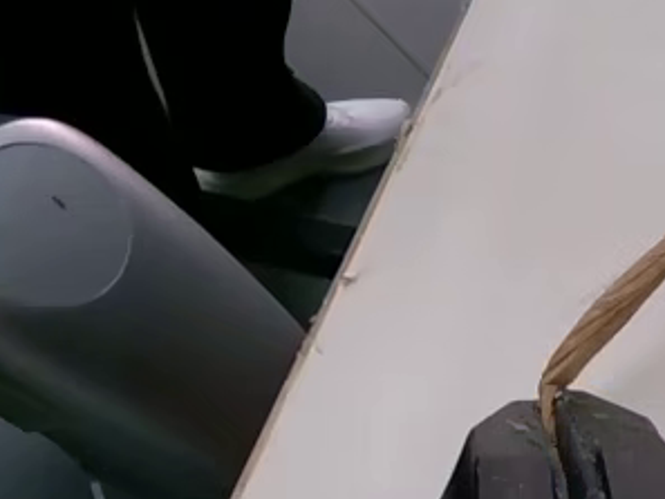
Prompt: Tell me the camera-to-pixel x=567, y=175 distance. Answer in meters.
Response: 0.132

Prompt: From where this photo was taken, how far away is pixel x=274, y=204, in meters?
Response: 0.959

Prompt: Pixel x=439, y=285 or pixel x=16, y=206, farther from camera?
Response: pixel x=16, y=206

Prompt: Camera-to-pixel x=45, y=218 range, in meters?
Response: 0.312

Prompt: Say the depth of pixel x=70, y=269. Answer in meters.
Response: 0.311

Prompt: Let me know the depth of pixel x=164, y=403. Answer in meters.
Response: 0.343

